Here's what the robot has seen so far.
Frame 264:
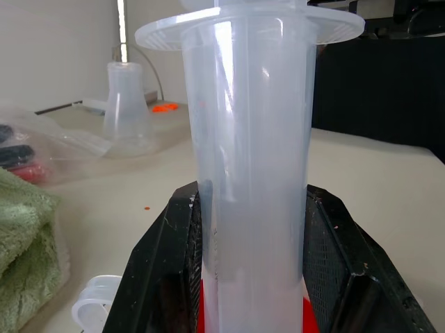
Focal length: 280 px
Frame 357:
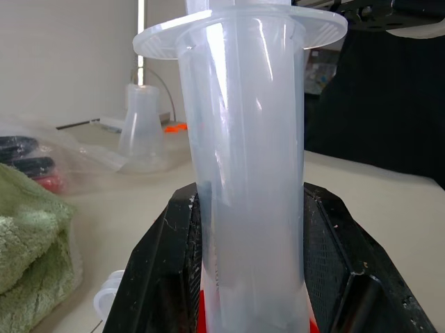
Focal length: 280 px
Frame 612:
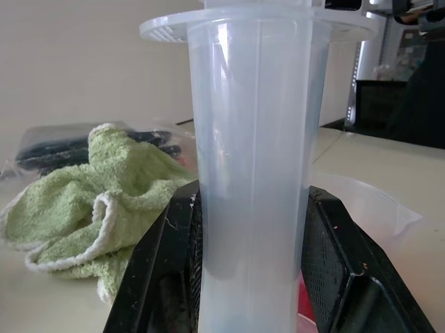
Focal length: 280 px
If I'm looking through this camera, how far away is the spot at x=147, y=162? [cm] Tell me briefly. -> Approximately 38.7 centimetres.
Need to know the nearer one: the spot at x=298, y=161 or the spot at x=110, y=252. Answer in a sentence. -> That's the spot at x=298, y=161.
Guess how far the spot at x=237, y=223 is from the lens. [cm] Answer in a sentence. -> I'd estimate 7.9 centimetres.
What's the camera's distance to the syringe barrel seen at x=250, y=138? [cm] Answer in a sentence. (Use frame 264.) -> The depth is 7.3 centimetres.
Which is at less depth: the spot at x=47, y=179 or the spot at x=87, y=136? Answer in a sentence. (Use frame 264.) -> The spot at x=47, y=179 sits closer.
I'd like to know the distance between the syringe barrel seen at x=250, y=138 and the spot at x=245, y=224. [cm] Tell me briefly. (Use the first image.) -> Best guess: 2.5 centimetres.
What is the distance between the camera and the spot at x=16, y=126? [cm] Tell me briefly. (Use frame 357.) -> Around 34.6 centimetres.
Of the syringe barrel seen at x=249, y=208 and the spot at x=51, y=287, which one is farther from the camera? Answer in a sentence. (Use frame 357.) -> It would be the spot at x=51, y=287.
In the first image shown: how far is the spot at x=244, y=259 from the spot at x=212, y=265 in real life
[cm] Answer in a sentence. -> It comes to 1.2 centimetres.
